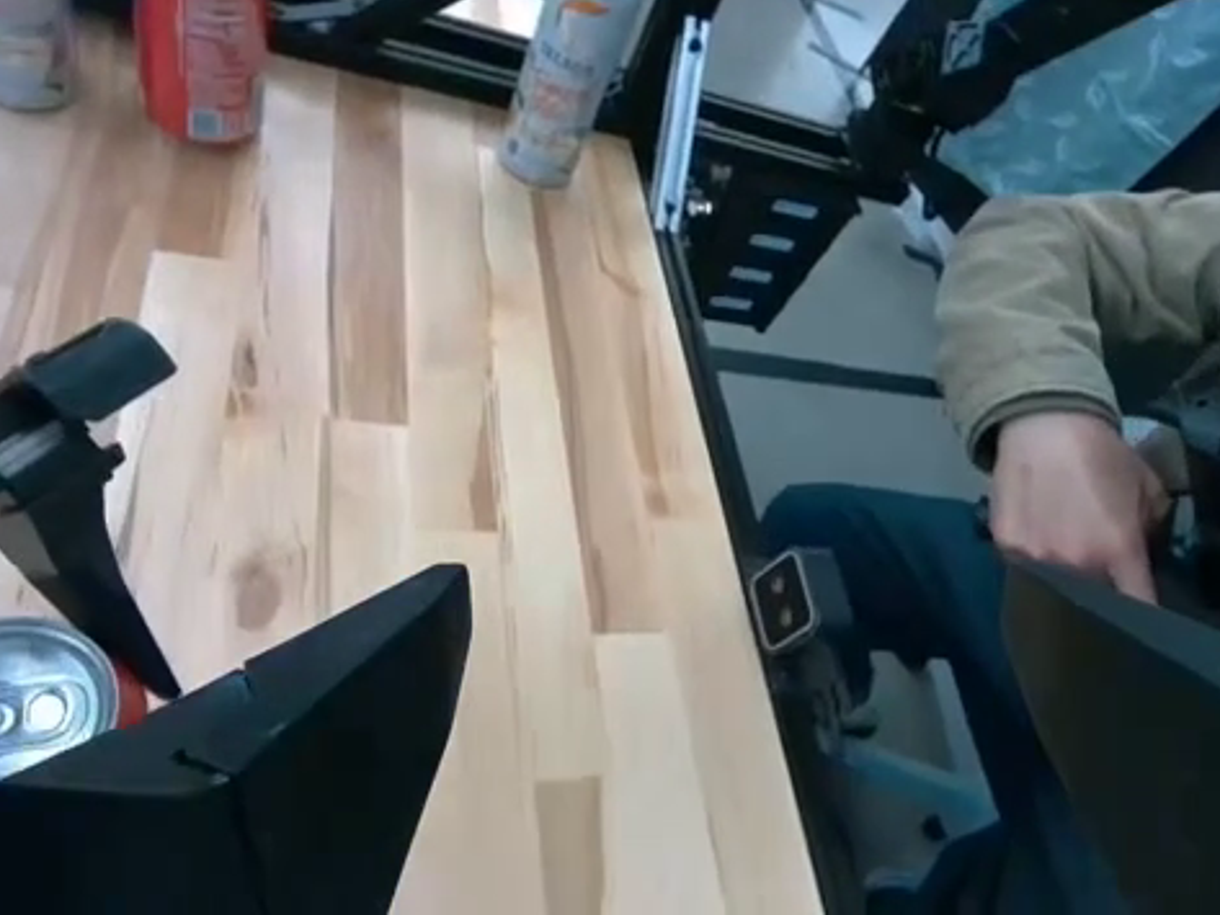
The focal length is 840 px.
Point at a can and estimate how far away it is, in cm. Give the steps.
Position in the image: (550, 140)
Edge pixels: (525, 66), (604, 92)
Size in pixels = √((604 - 525)² + (92 - 66)²) = 83 px
Physical size ≈ 5.3 cm
Depth = focal length · physical size / size in pixels = 840 · 5.3 / 83 = 53.6 cm
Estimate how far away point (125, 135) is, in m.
0.479
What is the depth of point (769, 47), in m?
2.990
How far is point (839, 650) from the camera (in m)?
0.428
